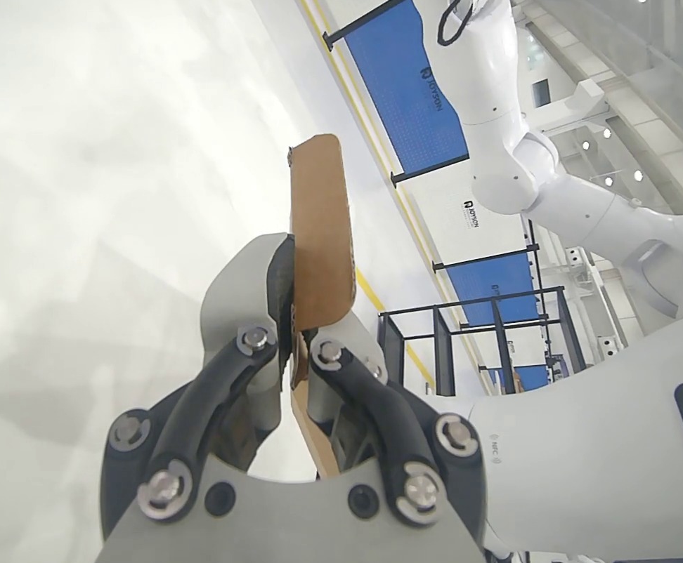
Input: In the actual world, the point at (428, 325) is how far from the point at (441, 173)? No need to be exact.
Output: 1.6 metres.
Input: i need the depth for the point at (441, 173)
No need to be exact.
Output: 3.6 metres.
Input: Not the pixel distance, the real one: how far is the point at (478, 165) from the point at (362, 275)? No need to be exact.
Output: 1.9 metres.
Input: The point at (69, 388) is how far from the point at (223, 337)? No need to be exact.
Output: 0.2 metres.
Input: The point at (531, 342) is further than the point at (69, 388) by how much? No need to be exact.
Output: 3.7 metres.
